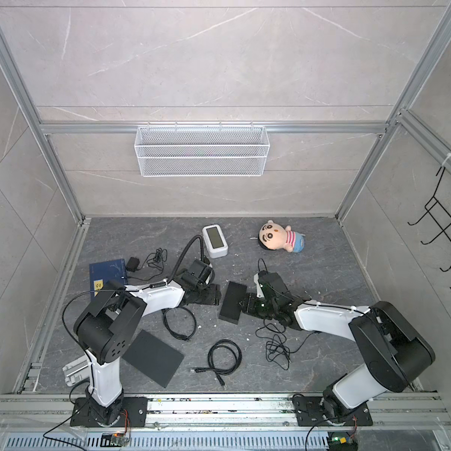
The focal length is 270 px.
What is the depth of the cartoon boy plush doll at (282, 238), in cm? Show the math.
Edge pixels: (259, 231), (305, 245)
Real size ≈ 18.1 cm
Size in the image = √((305 - 259)² + (245 - 231)²) = 48 px
Depth = focal length · real size / size in the image = 270 · 18.1 / 48 = 101.8 cm
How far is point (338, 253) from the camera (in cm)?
111.2
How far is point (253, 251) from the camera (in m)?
1.117
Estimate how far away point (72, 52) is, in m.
0.780
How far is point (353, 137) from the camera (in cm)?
98.6
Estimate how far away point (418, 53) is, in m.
0.789
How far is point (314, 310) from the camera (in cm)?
62.2
